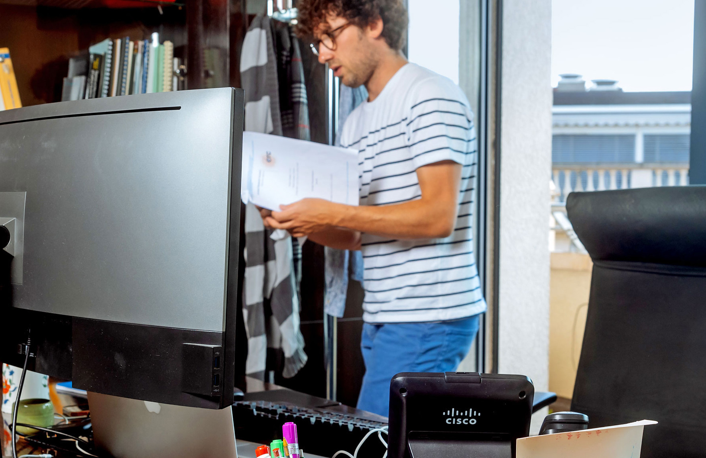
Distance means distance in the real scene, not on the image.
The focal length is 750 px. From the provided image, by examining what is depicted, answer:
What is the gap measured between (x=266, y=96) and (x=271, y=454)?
195 centimetres

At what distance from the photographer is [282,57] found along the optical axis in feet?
8.48

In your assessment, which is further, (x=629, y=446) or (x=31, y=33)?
(x=31, y=33)

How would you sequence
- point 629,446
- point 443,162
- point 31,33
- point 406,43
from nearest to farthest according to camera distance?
point 629,446 → point 443,162 → point 31,33 → point 406,43

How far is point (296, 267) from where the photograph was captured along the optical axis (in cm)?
260

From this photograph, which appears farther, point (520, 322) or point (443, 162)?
point (520, 322)

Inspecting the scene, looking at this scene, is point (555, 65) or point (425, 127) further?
point (555, 65)

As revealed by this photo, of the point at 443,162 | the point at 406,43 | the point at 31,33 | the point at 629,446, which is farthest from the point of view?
the point at 406,43

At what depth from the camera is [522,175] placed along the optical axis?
111 inches

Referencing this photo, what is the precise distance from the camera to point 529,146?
9.21 feet

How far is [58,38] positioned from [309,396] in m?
1.69

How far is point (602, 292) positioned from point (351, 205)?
551 mm

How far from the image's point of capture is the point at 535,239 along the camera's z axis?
2.85 m

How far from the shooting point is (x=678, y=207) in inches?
53.8

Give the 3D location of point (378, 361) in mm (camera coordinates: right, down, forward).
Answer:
(58, 308, 1724)

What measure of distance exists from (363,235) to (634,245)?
633 millimetres

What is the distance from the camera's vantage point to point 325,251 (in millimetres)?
2504

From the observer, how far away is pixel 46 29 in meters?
2.49

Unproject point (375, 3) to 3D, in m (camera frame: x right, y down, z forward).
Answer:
(0.05, -0.51, 1.73)

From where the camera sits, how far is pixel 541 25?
9.16 feet

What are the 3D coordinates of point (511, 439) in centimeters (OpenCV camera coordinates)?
(18, 24, 82)

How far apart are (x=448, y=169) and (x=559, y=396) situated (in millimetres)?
2457

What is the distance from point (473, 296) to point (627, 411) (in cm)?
46
